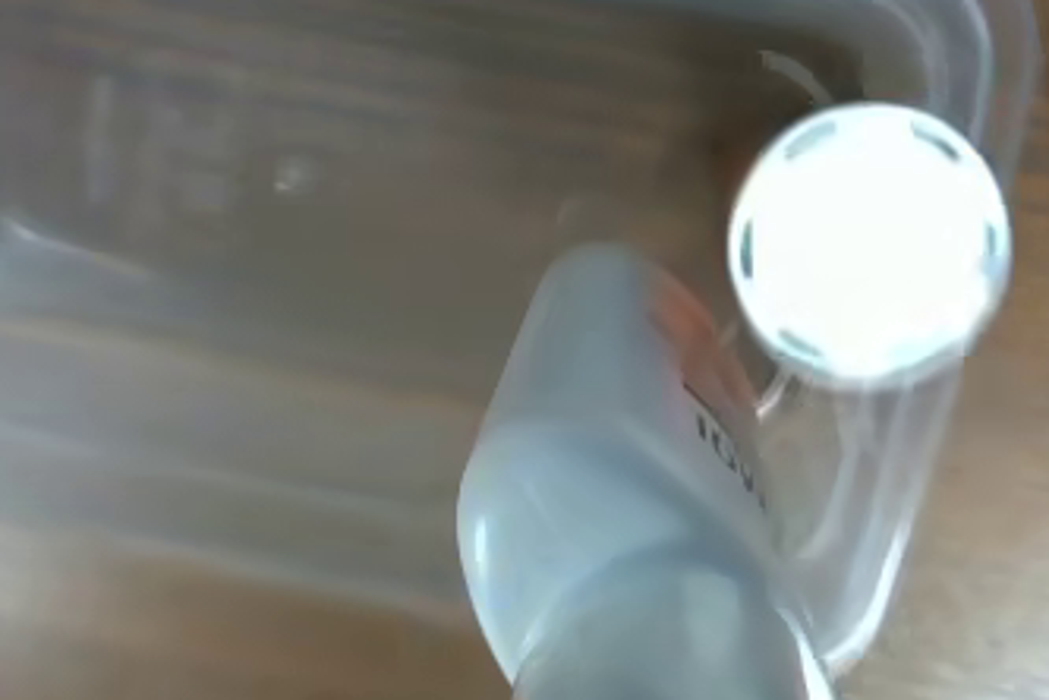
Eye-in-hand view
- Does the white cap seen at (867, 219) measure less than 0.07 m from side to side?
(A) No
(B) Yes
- (B)
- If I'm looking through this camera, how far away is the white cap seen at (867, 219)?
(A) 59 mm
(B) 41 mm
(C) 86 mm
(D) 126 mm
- (D)
